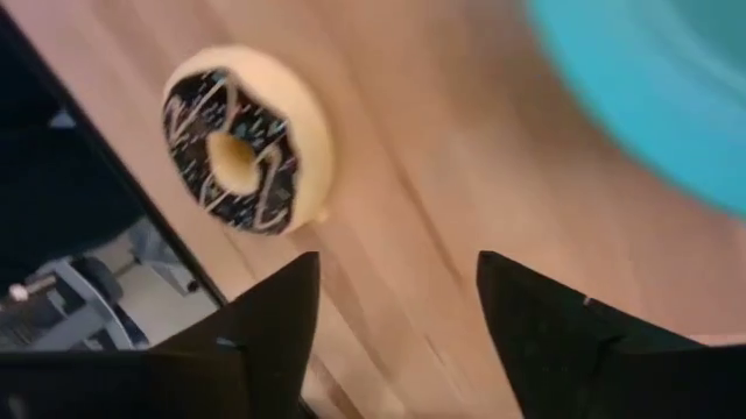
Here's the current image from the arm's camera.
20 centimeters wide hole, the donut pass or not
Reply YES or NO. YES
